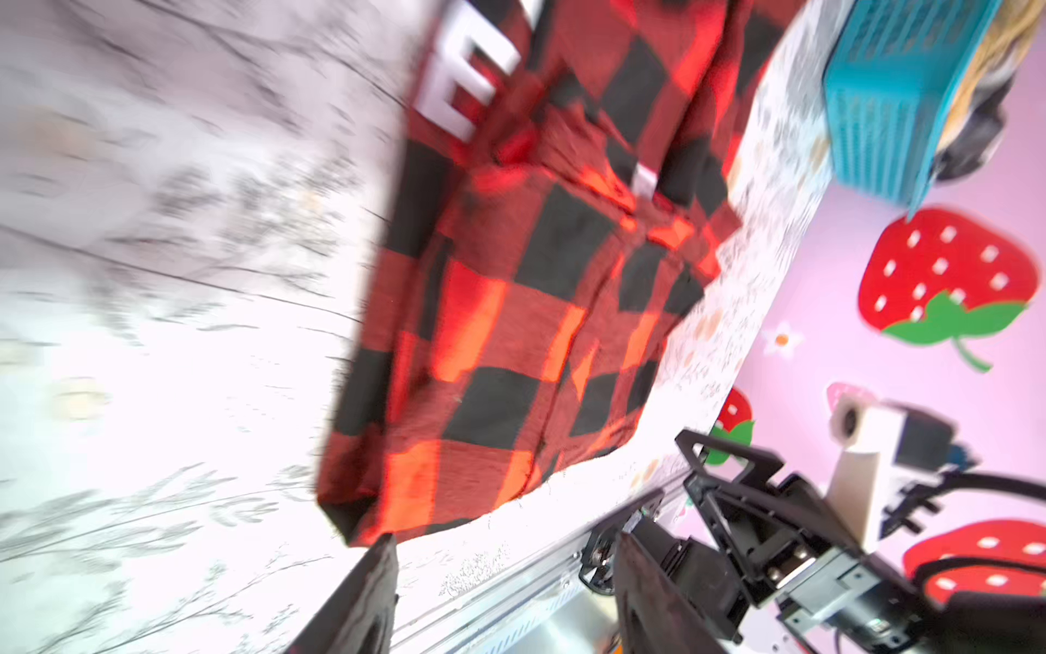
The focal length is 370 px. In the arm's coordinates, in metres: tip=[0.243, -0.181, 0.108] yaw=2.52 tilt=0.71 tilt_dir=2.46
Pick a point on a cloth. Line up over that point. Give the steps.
Cloth: pixel (528, 303)
Going straight down, the gripper lands at: (361, 381)
Gap right in the image: about 0.060 m
Gap up in the image: about 0.029 m
Image right, in the arm's axes = (cos(yaw), sin(yaw)) = (cos(2.52), sin(2.52)) = (-0.813, 0.582)
Image up, in the arm's axes = (-sin(yaw), cos(yaw)) = (-0.582, -0.813)
Move = gap right * image right + gap up * image up = 0.060 * (-0.813, 0.582) + 0.029 * (-0.582, -0.813) = (-0.066, 0.011) m
New position = tip + move = (0.243, -0.181) + (-0.066, 0.011) = (0.177, -0.170) m
Length of the move = sqrt((-0.066)^2 + 0.011^2) = 0.067 m
Already lined up (within 0.02 m)? 0.067 >= 0.02, so no
